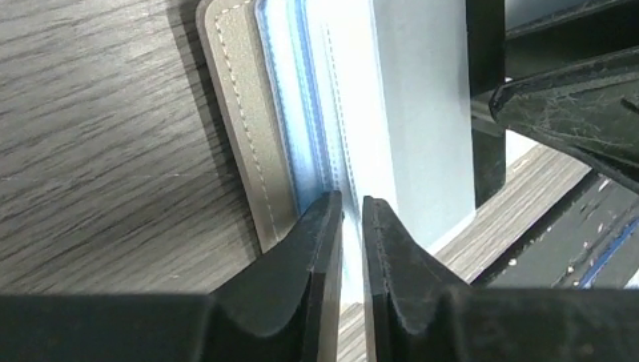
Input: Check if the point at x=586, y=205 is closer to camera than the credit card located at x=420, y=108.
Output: Nope
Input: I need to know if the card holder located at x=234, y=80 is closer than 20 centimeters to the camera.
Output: Yep
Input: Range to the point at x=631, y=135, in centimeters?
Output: 16.0
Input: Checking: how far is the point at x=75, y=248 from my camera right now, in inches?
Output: 4.7
